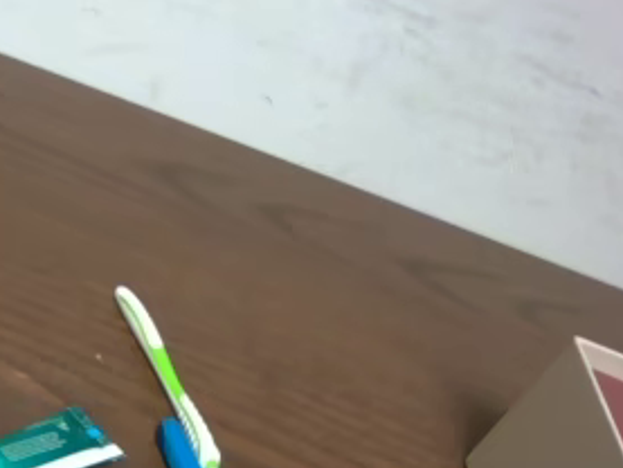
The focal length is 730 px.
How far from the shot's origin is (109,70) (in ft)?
1.910

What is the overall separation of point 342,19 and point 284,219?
0.157m

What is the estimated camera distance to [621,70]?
0.603 m

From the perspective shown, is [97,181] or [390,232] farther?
[390,232]

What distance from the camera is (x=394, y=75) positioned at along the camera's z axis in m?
0.596

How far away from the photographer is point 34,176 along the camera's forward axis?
0.442 m

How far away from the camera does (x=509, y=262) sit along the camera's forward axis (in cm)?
64.4

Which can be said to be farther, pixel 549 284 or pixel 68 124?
pixel 549 284

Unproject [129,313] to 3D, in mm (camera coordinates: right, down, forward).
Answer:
(-93, 40, 363)

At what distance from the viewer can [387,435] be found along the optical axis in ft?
1.277

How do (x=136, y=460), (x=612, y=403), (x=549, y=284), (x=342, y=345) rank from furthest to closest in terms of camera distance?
(x=549, y=284) → (x=342, y=345) → (x=612, y=403) → (x=136, y=460)

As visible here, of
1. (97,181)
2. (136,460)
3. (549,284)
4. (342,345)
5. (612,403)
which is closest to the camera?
(136,460)

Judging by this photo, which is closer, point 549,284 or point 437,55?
point 437,55

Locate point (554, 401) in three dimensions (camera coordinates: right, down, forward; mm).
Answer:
(104, 75, 345)

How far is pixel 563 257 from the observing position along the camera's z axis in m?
0.681

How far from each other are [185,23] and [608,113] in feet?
1.075

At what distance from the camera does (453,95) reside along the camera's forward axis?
60.6cm

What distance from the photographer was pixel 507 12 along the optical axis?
1.893 feet

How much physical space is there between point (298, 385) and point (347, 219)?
0.217 m

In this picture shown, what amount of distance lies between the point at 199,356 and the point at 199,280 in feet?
0.221

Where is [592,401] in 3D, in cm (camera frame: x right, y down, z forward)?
(11.1, 6.9, 32.2)

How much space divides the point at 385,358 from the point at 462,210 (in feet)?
0.794

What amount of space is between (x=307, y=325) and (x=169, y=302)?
3.40 inches
